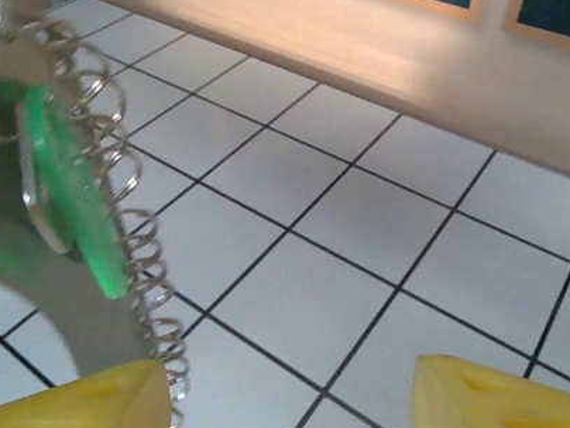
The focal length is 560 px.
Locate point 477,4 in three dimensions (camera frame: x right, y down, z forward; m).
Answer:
(0.172, -0.186, 0.487)

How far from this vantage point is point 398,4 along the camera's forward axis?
53.1 cm

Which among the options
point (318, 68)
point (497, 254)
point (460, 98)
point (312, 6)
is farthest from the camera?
point (318, 68)

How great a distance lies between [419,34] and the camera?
0.537 meters

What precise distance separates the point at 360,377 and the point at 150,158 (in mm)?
281

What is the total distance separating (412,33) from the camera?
54.0cm

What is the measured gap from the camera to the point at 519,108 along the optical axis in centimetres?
52.1

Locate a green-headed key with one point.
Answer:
[71,194]

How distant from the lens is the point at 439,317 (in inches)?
15.70

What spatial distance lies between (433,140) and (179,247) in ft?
0.871

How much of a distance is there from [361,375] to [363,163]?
21.3 cm

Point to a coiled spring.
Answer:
[134, 263]

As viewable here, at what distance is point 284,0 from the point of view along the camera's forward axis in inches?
23.91

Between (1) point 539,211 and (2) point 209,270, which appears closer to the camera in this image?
(2) point 209,270

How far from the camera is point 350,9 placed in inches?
22.21

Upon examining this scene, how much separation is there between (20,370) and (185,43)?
17.42 inches

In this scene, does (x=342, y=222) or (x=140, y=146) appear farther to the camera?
(x=140, y=146)

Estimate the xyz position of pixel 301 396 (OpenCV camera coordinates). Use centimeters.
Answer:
(1.0, 11.4, 35.7)

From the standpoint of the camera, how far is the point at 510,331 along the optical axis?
391mm
